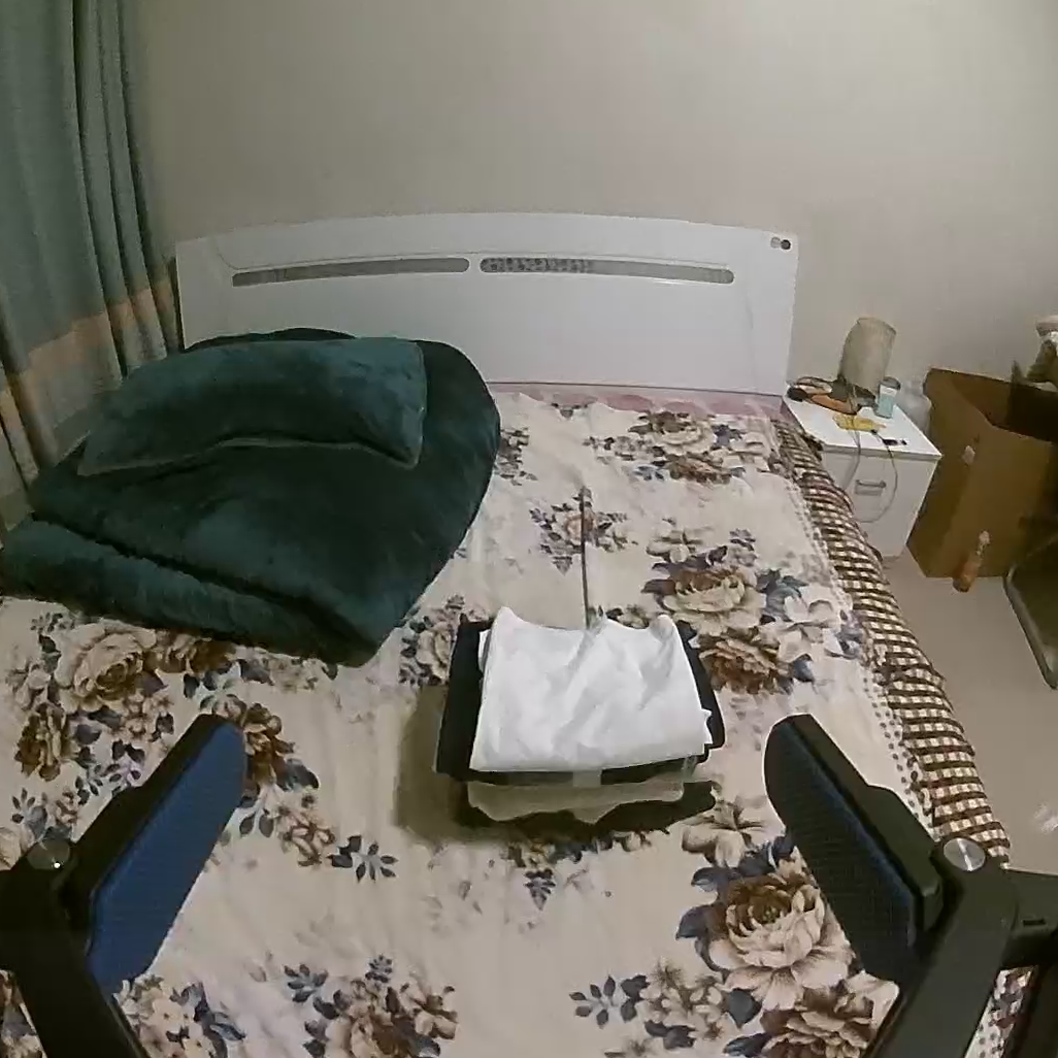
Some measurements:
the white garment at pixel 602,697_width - 22.5 centimetres
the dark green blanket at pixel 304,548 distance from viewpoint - 90.8 centimetres
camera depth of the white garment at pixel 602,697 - 63.9 centimetres
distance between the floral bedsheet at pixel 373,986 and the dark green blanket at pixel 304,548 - 60.4 centimetres
